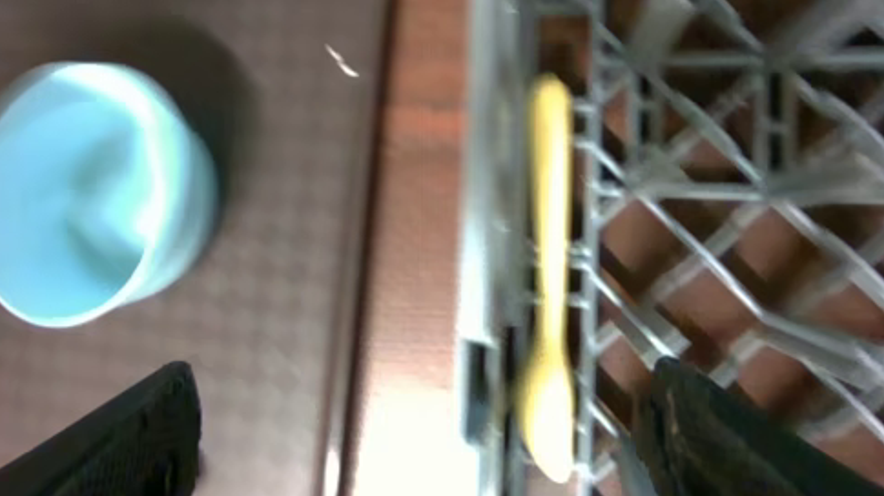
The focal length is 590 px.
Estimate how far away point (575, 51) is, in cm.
26.4
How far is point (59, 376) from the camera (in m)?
0.320
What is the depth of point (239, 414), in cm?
29.4
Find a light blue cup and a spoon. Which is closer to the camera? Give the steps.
Light blue cup: pixel (92, 190), depth ≈ 31.6 cm
Spoon: pixel (545, 394), depth ≈ 22.6 cm
Compare the depths: 22.6 < 31.6
Closer: spoon
